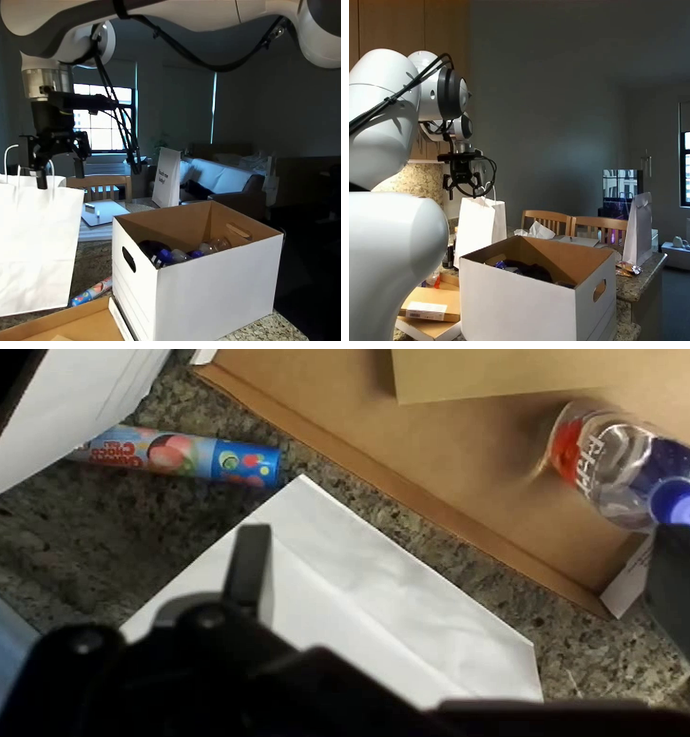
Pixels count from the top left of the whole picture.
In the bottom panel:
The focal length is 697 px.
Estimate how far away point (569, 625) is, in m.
0.624
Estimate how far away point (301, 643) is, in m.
0.338
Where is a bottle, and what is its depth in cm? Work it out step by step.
Location: (626, 471)
Endpoints: (611, 522), (652, 431)
Size in pixels = √((652 - 611)² + (522 - 431)²) = 100 px
Real size ≈ 6.2 cm
Distance = focal length × real size / size in pixels = 697 × 6.2 / 100 = 43.2 cm
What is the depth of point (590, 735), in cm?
9.2
